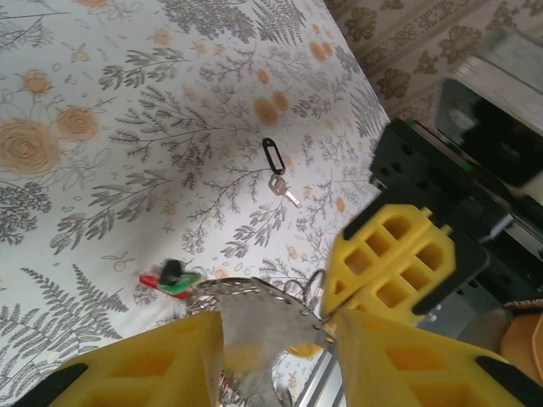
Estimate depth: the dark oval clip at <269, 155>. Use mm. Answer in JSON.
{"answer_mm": 390}
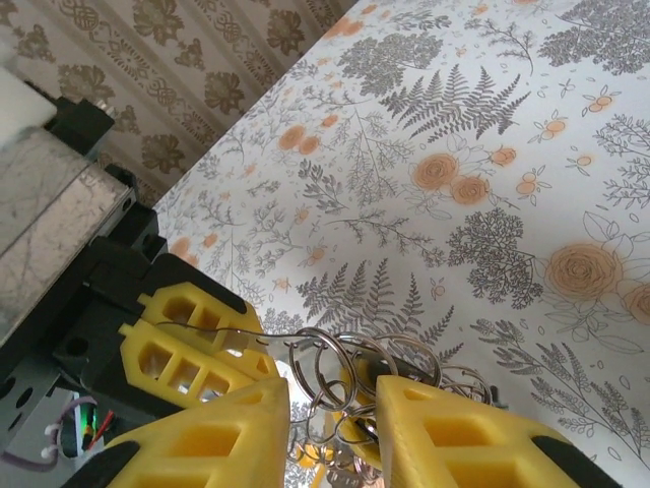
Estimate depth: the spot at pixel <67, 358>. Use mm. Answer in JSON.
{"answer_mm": 121}
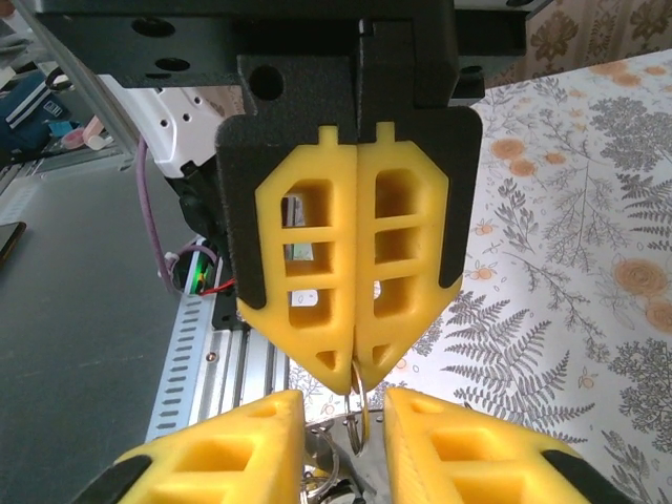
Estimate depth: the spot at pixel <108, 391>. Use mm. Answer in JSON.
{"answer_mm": 404}
